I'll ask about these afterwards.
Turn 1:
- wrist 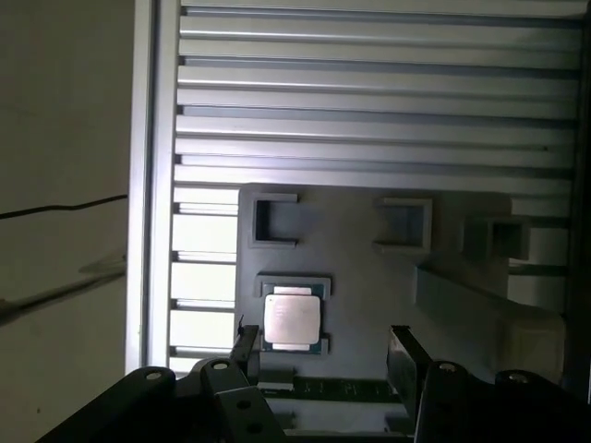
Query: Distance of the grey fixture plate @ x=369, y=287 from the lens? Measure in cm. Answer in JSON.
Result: {"answer_cm": 29}
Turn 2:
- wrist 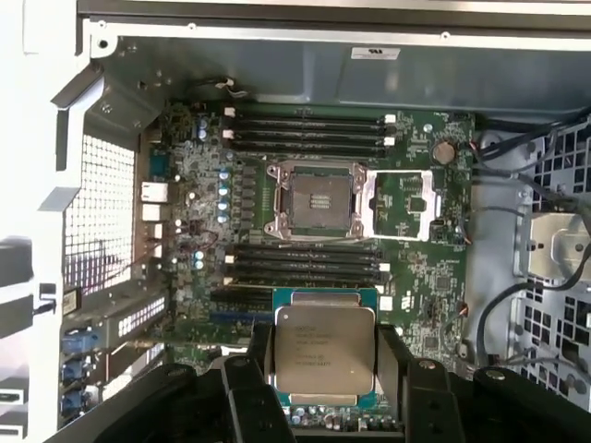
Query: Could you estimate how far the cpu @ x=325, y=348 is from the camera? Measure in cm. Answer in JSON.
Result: {"answer_cm": 16}
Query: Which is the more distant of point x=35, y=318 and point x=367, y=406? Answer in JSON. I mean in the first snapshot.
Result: {"answer": "point x=35, y=318"}
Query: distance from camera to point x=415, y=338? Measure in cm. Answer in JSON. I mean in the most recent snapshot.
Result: {"answer_cm": 36}
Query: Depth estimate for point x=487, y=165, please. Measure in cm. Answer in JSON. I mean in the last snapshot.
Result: {"answer_cm": 37}
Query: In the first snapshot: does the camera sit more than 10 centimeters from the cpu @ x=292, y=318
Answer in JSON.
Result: {"answer": true}
